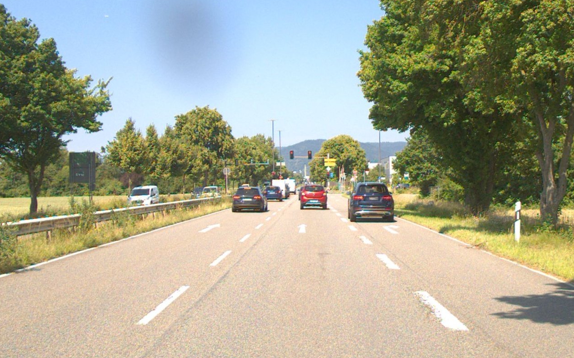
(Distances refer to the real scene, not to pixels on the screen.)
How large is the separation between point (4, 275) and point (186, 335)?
637cm

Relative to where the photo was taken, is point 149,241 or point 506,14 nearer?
point 506,14

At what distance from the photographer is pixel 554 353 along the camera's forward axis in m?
6.61

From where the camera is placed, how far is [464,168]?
33.2 metres

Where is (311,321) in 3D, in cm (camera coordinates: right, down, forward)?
(27, 154, 831)

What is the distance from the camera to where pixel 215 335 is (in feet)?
24.8

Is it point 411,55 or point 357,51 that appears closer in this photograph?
point 411,55

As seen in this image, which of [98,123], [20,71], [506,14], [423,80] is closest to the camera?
[506,14]

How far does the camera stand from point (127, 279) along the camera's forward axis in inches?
476

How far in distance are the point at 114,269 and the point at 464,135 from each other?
22.9 meters

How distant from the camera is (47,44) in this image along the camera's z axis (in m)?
49.4

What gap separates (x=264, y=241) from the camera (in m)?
20.2

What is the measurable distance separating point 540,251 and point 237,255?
699cm

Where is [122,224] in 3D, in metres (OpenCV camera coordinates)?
(-5.07, 1.34, 22.87)

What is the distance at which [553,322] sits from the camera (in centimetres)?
801

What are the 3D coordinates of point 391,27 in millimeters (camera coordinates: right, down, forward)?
(4706, -6521, 32934)

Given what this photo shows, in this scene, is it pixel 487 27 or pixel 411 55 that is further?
pixel 411 55

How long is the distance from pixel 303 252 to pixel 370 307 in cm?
748

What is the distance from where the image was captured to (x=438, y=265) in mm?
14128

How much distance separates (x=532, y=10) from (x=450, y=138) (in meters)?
16.8

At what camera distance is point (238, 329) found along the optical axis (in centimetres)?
794

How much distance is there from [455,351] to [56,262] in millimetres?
10187

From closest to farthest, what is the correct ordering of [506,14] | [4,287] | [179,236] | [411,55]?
1. [4,287]
2. [506,14]
3. [179,236]
4. [411,55]
